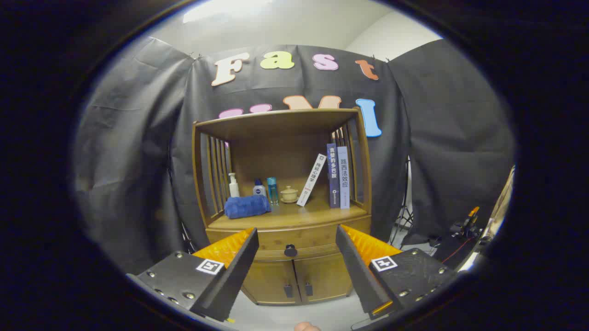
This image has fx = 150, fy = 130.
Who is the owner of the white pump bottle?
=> The photo cannot tell.
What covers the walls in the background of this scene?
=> The walls are covered with dark grey or black fabric.
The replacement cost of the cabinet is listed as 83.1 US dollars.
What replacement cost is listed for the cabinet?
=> The listed replacement cost of the cabinet is 83.1 US dollars.
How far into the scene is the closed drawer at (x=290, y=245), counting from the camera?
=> 42.8 centimeters
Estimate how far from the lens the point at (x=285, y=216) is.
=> 53.6 centimeters
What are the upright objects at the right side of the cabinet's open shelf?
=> They are books.
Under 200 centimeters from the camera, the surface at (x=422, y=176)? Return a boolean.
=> true
